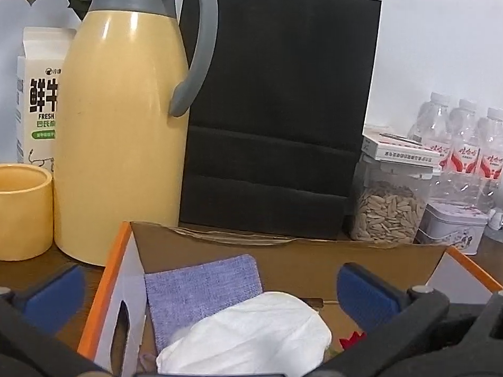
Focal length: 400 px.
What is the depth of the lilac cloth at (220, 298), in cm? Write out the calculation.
Actual size ≈ 9.8 cm
Endpoints: (149, 313), (262, 290)
Apparent size = √((262 − 149)² + (313 − 290)²) = 115 px
Depth = focal length × actual size ÷ apparent size = 400 × 9.8 ÷ 115 = 34.1 cm
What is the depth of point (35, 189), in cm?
35.9
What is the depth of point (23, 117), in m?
0.424
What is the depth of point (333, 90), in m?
0.473
